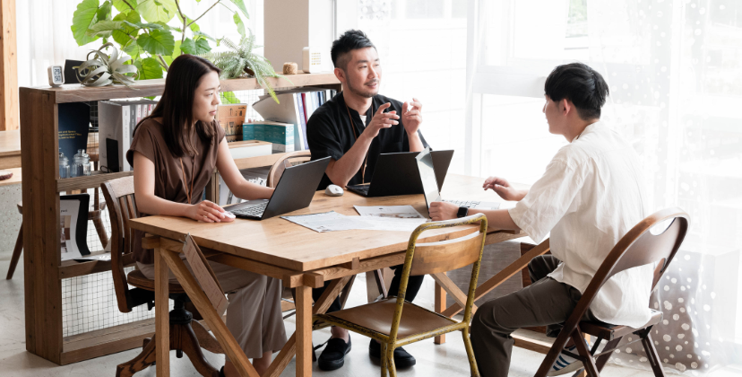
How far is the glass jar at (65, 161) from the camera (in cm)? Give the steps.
Edge pixels: (59, 149), (60, 178)
Actual span ~ 11.8 cm
Apparent span = sqrt((60 - 59)**2 + (178 - 149)**2) = 29 px
Focal length ~ 750 px
Depth = focal length * actual span / apparent span = 750 * 11.8 / 29 = 305.2 cm
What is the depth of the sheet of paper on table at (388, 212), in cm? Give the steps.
Edge pixels: (356, 211), (418, 212)
Actual span ~ 21.7 cm
Apparent span = sqrt((418 - 356)**2 + (212 - 211)**2) = 62 px
Depth = focal length * actual span / apparent span = 750 * 21.7 / 62 = 262.5 cm
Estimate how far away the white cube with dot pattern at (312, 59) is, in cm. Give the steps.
Edge pixels: (313, 47), (313, 73)
Actual span ~ 13.5 cm
Apparent span = 73 - 47 = 26 px
Depth = focal length * actual span / apparent span = 750 * 13.5 / 26 = 389.4 cm
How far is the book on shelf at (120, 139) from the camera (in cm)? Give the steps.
Edge pixels: (127, 99), (127, 171)
Actual span ~ 31.2 cm
Apparent span = 171 - 99 = 72 px
Depth = focal length * actual span / apparent span = 750 * 31.2 / 72 = 325.0 cm
